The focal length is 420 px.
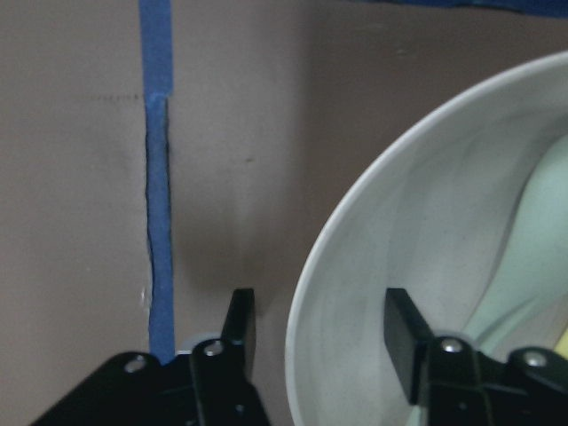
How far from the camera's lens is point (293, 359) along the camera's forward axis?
0.470 ft

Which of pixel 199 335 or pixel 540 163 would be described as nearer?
pixel 540 163

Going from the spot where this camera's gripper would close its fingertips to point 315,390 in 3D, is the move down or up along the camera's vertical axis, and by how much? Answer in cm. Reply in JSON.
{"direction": "down", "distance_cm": 2.9}

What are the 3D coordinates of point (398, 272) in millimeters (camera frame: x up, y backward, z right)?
(-22, -150, 39)

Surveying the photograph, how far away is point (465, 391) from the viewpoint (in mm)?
83

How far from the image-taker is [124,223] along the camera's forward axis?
15.3cm

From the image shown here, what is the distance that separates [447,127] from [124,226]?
0.391 feet

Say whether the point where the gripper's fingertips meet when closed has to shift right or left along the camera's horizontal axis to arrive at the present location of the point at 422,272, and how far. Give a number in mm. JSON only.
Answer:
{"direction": "right", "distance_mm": 36}

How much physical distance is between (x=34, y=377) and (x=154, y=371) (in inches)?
4.00

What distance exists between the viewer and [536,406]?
95 millimetres

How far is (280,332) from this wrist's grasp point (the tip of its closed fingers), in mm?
23

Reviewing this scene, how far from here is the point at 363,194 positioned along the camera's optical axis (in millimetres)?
141

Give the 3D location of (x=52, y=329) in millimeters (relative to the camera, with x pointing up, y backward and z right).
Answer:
(-47, -165, -95)

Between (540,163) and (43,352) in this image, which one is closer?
(540,163)

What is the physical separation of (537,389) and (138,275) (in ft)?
0.438

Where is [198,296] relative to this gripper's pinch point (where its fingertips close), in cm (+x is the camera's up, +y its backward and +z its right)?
(0.5, -0.5, -4.8)

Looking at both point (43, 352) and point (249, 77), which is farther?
point (43, 352)

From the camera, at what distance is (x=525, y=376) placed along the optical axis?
3.82 inches

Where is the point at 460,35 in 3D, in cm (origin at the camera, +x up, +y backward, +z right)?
(6.0, -14.0, 5.7)

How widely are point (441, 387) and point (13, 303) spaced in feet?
0.520

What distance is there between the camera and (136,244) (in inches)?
6.14

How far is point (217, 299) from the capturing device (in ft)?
0.541

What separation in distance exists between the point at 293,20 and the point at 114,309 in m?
0.126

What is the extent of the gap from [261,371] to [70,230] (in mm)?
95

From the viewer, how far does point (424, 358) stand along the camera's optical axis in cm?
11.0
